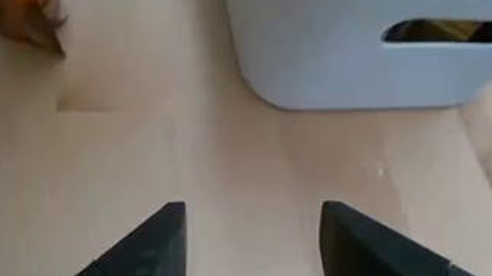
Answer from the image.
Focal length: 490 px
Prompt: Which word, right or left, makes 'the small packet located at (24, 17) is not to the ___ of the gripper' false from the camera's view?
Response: Left

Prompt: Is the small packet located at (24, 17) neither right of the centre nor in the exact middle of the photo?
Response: Yes

